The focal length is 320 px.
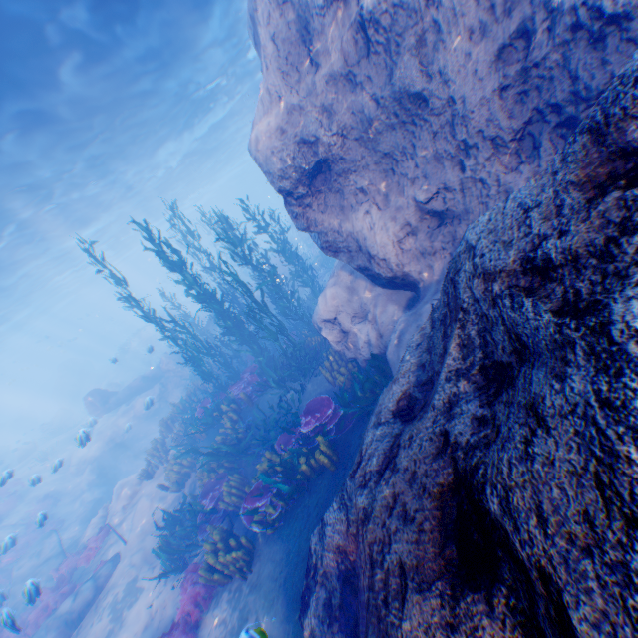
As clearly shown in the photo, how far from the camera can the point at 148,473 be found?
523 inches

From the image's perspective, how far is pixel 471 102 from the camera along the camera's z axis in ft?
16.6

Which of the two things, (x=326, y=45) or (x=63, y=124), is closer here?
(x=326, y=45)

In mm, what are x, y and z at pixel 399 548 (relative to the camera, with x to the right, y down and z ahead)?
(677, 1937, 2689)

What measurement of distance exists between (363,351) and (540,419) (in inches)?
265

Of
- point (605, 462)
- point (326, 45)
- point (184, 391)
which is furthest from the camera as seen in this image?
point (184, 391)

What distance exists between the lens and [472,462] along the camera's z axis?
2.19m

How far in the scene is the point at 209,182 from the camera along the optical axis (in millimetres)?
48375

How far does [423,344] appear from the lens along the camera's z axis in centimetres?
434

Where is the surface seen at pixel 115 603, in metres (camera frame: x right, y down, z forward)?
(-6.05, 8.44, 9.46)

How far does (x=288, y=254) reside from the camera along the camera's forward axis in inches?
605

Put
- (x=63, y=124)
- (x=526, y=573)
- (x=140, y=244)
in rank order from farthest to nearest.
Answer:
(x=140, y=244) > (x=63, y=124) > (x=526, y=573)

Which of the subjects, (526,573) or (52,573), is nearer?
(526,573)

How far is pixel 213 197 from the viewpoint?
68875 mm

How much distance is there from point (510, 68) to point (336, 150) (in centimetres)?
334

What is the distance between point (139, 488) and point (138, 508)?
1.12m

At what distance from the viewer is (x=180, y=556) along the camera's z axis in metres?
8.85

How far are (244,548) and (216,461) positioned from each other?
12.9 ft

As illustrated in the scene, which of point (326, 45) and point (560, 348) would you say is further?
point (326, 45)

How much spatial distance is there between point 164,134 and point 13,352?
63534 millimetres

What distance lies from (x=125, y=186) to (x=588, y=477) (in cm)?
2898

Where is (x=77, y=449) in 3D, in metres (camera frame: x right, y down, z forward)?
(-17.70, 9.53, 23.36)

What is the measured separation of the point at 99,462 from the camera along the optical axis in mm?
22078
